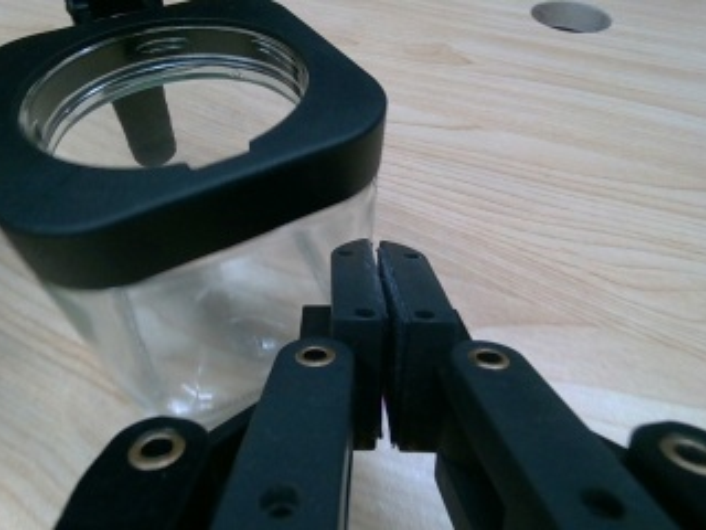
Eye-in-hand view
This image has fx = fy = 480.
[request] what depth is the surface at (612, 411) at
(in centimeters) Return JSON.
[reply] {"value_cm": 13.9}
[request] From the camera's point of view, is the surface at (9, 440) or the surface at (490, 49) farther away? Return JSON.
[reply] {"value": "surface at (490, 49)"}
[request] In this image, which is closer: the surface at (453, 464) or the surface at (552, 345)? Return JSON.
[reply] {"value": "surface at (453, 464)"}
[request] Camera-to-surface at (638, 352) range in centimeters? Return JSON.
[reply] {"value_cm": 15.2}
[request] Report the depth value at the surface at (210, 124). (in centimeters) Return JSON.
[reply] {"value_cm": 22.7}
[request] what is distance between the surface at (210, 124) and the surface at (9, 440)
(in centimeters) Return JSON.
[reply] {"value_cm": 15.5}
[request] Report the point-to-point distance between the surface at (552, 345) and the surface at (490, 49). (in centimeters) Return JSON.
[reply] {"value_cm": 19.9}
